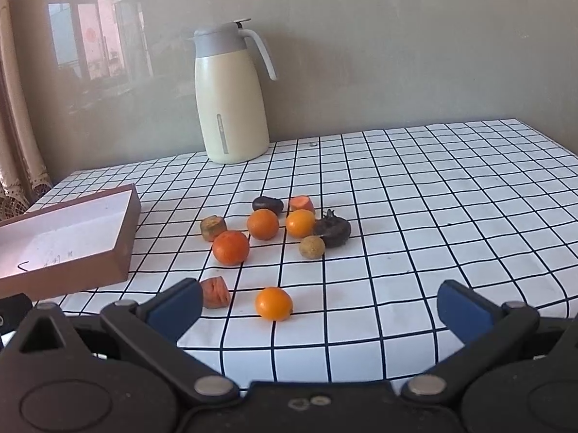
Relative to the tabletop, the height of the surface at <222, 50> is nine inches.
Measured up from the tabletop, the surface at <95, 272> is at one inch.
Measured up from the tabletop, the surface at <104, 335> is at seven inches.
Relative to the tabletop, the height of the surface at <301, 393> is seven inches.
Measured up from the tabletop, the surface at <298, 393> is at seven inches.
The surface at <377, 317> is zero inches above the tabletop.
